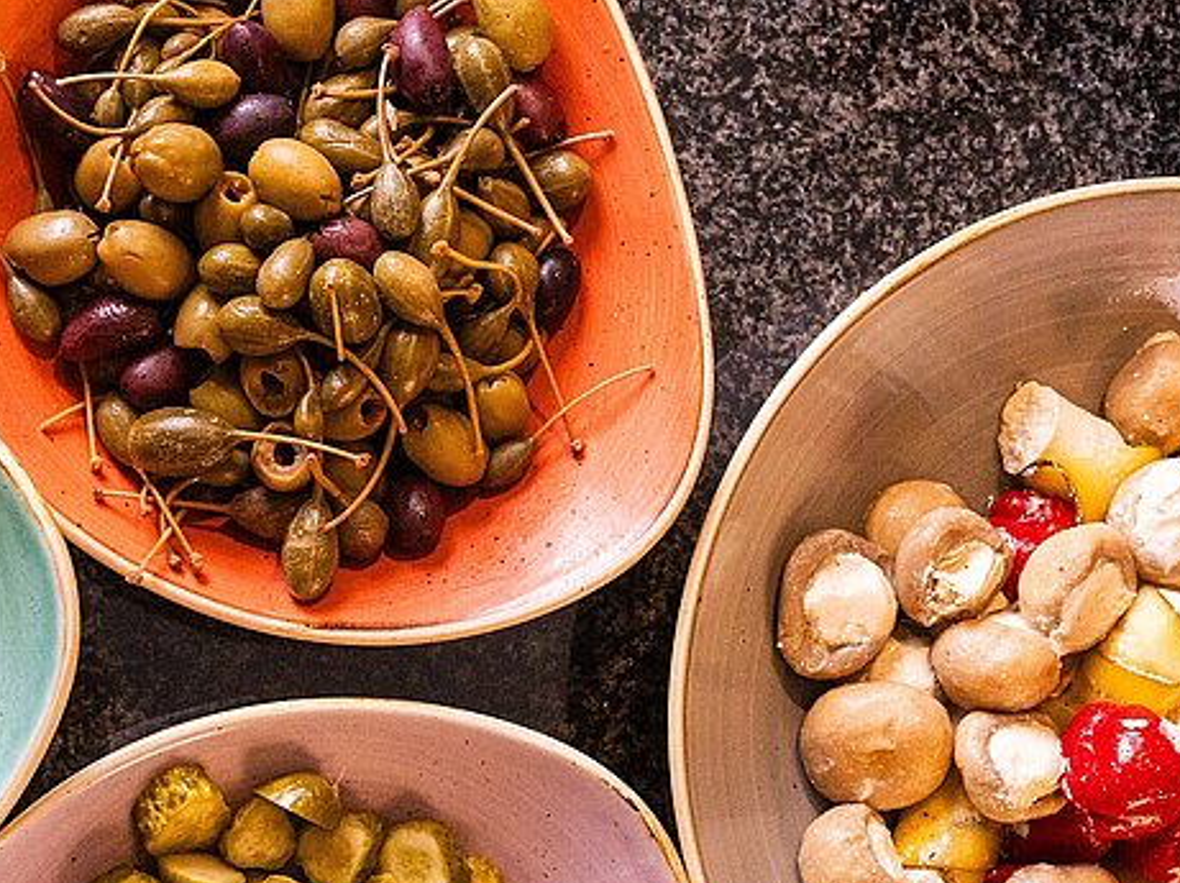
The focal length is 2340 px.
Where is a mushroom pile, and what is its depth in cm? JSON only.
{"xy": [1145, 725], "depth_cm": 59.5}
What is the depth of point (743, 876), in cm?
61.6
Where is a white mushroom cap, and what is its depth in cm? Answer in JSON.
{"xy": [833, 605], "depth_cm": 61.3}
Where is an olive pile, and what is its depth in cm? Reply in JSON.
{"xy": [305, 236], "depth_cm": 59.7}
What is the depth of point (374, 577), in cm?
62.5
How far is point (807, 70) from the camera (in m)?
0.681
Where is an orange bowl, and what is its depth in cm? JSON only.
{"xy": [592, 70], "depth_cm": 61.6}
